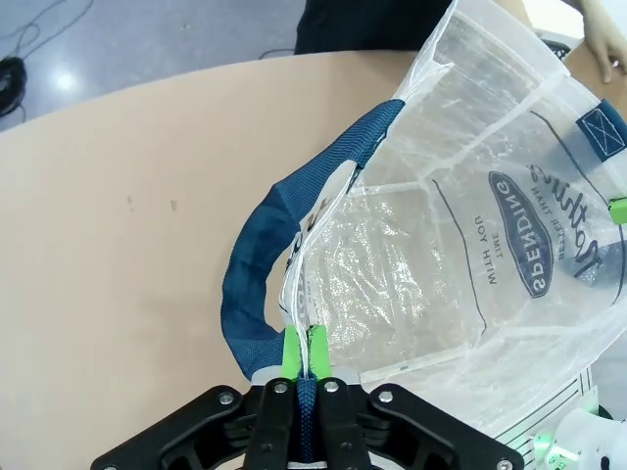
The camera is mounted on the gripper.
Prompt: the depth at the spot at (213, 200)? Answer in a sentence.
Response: I'd say 38.0 cm.

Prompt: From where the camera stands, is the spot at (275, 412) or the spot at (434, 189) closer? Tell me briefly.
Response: the spot at (275, 412)

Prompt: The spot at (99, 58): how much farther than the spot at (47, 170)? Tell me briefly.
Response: 98.4 cm farther.

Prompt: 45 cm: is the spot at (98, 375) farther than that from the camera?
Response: nope

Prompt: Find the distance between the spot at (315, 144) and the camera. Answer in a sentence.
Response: It's about 41.9 cm away.

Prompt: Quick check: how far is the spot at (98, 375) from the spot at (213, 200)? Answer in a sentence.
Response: They're about 23.1 cm apart.

